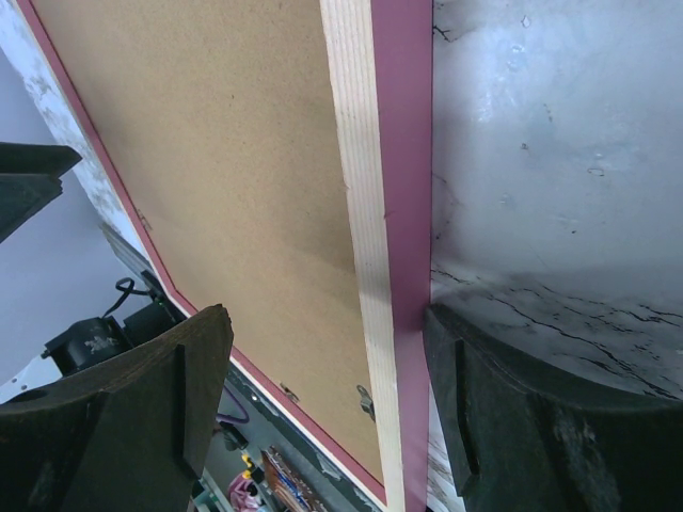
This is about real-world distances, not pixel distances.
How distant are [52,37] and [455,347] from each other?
0.37 meters

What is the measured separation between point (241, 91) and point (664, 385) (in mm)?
161

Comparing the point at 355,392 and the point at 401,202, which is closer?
the point at 401,202

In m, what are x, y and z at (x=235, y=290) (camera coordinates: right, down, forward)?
(-0.077, 0.023, 0.294)

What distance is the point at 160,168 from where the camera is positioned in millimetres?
278

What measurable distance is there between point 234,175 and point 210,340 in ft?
0.33

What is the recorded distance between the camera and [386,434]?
19.0 centimetres

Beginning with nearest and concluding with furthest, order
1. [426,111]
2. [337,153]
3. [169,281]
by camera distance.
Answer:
[426,111], [337,153], [169,281]

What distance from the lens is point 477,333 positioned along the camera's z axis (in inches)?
4.31

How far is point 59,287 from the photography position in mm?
736

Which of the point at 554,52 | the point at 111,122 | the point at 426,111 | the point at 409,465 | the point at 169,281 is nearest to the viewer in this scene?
the point at 554,52

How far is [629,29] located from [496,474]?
8.5 centimetres

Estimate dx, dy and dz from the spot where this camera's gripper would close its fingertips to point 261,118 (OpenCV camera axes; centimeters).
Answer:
(-2.5, -7.2, 0.9)

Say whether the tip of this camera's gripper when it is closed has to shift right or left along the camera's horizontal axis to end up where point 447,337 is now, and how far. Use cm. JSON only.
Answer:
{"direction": "right", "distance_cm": 3.5}

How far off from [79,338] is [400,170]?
1.735ft

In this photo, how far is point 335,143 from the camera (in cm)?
13.4

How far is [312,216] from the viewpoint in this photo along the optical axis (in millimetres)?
166

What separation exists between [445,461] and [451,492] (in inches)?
1.08

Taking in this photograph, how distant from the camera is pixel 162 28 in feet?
0.60

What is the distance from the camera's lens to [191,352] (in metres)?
0.11

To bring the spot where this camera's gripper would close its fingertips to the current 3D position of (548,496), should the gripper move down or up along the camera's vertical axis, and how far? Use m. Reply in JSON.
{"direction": "down", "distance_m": 0.019}

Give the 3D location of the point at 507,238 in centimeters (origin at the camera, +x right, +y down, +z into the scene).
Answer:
(4.4, -0.5, 11.2)

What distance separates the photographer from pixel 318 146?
14.1cm

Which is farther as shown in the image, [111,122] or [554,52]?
[111,122]

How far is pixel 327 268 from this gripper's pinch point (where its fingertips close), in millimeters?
33

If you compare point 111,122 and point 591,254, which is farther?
point 111,122

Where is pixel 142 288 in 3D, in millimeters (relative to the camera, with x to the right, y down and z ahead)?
(-322, 48, 665)
